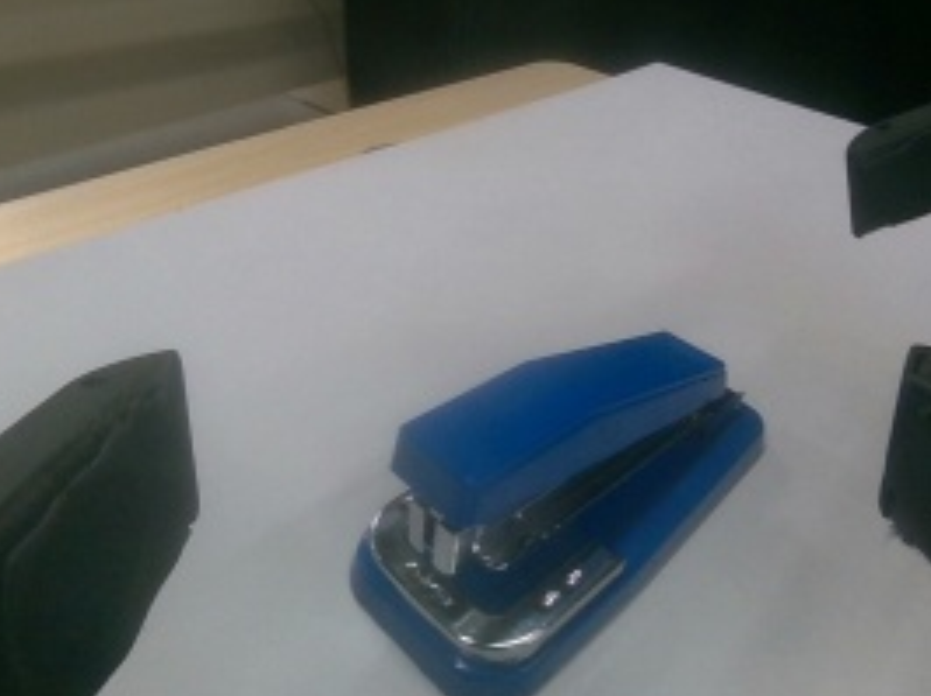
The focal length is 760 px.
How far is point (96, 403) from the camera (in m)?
0.072
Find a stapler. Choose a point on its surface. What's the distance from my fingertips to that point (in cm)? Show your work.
Where the fingertips would meet: pixel (527, 383), depth ≈ 11.4 cm
Stapler: pixel (568, 470), depth ≈ 17.6 cm
Forward = object depth - fingertip depth = 17.6 - 11.4 = 6.2 cm
Right of the fingertips ≈ 1.5 cm
Down from the fingertips ≈ 2.4 cm
Distance = √(forward² + right² + down²) = √(6.2² + 1.5² + 2.4²) = 6.8 cm
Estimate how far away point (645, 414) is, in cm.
19.6
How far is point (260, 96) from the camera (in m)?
1.642
